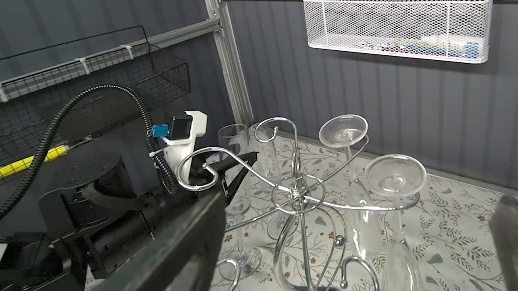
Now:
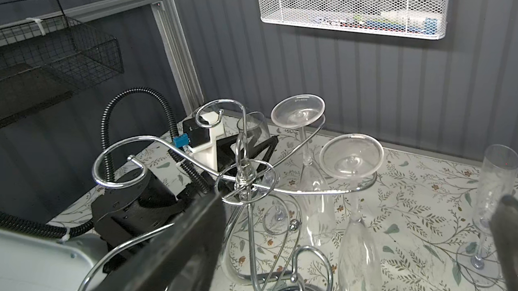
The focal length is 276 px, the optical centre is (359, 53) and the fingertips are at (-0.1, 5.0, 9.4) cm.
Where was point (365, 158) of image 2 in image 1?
[408, 178]
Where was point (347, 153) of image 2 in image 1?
[390, 173]
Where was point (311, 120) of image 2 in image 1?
[355, 140]
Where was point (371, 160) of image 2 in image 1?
[414, 181]
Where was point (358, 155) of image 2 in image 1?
[401, 175]
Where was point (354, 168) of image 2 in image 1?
[398, 187]
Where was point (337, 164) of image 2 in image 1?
[381, 182]
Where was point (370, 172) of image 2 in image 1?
[412, 192]
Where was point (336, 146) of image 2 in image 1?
[379, 166]
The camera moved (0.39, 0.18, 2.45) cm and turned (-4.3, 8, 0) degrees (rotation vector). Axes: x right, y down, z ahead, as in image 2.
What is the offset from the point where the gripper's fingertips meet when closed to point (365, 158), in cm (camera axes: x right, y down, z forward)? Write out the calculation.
In image 1: (408, 178)
Lens distortion: small
Corrected for the turn = (408, 178) rotated by (4.3, -8, 0) degrees = (368, 152)
Disparity in y = 152 - 158 = -6 px, too small to triangulate
Estimated depth ≈ 30.4 cm
Right of the camera ≈ 0.7 cm
Down from the camera ≈ 10.8 cm
From the fingertips = (right, down, depth) - fingertips = (0.7, 10.8, 30.4) - (-0.1, 5.0, 9.4) = (0.8, 5.8, 21.0) cm
Between the fingers? no
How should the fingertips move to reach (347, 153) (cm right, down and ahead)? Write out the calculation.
In image 1: (390, 173)
Lens distortion: small
Corrected for the turn = (390, 173) rotated by (4.3, -8, 0) degrees = (351, 148)
Disparity in y = 148 - 153 = -5 px, too small to triangulate
Estimated depth ≈ 31.0 cm
Right of the camera ≈ -1.3 cm
Down from the camera ≈ 10.6 cm
From the fingertips = (right, down, depth) - fingertips = (-1.3, 10.6, 31.0) - (-0.1, 5.0, 9.4) = (-1.2, 5.6, 21.6) cm
Between the fingers? no
